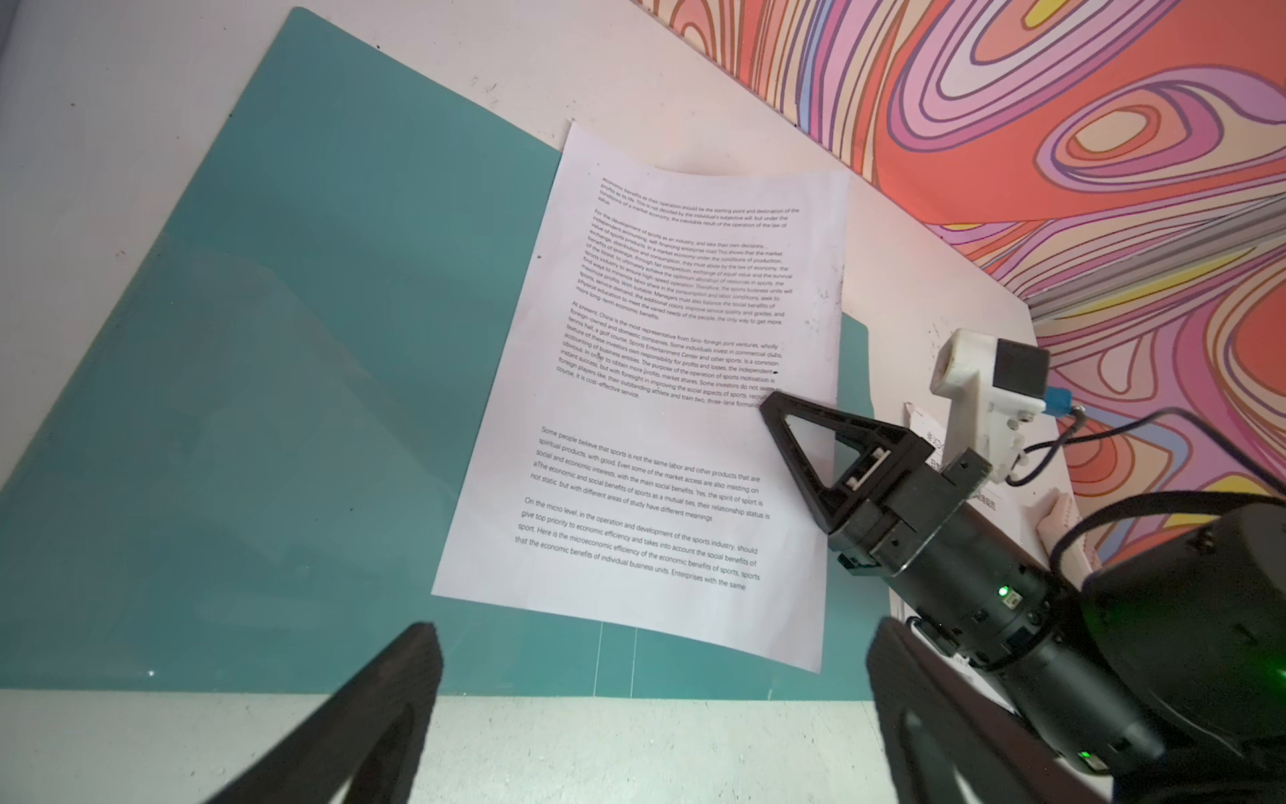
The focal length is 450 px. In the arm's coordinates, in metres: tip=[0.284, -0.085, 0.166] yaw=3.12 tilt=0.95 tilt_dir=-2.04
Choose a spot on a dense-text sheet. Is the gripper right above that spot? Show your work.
Dense-text sheet: at (662, 389)
Where the gripper would land: (477, 611)
Gap right in the picture ≈ 0.103 m
Gap up in the picture ≈ 0.123 m
Picture right, in the arm's axes = (cos(yaw), sin(yaw)) = (cos(3.12), sin(3.12)) = (-1.000, 0.022)
Picture up, in the arm's axes = (-sin(yaw), cos(yaw)) = (-0.022, -1.000)
Move = gap right * picture right + gap up * picture up = 0.103 * (-1.000, 0.022) + 0.123 * (-0.022, -1.000) = (-0.106, -0.121) m
Goal = tip + move = (0.284, -0.085) + (-0.106, -0.121) = (0.178, -0.206) m
Length of the move = sqrt((-0.106)^2 + (-0.121)^2) = 0.161 m
Lined up (within 0.02 m)? 0.161 >= 0.02, so no
